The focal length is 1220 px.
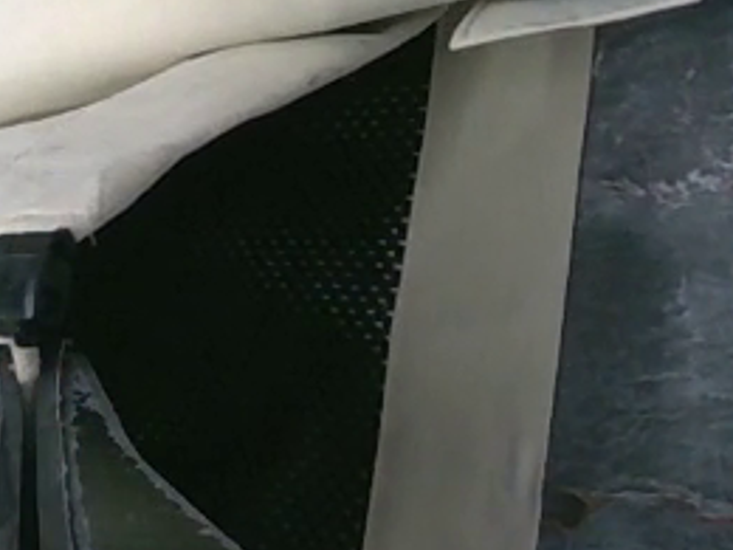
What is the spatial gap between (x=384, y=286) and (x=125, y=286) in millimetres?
46

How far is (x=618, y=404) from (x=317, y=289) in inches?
2.02

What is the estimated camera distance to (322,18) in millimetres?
193

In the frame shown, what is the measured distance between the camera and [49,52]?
20.6 cm

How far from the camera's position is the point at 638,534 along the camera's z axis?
7.38 inches

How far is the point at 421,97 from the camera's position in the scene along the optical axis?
0.712 ft

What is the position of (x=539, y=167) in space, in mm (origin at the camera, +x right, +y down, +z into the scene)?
(26, -17, 208)

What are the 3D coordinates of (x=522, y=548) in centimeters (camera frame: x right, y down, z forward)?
(2.2, 4.1, 19.4)

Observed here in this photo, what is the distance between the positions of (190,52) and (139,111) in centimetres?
1.9

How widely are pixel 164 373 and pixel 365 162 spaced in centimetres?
5.0

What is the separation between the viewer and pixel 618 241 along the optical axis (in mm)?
199

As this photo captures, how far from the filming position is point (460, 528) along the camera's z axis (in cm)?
19.8

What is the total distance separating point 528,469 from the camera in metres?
0.197

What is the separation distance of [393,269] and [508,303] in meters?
0.020

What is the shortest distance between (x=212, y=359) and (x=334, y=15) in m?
0.063

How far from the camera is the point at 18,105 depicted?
216mm

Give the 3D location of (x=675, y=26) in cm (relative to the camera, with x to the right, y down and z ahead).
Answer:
(4.5, -3.8, 20.4)

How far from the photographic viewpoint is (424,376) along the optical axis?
0.206 meters
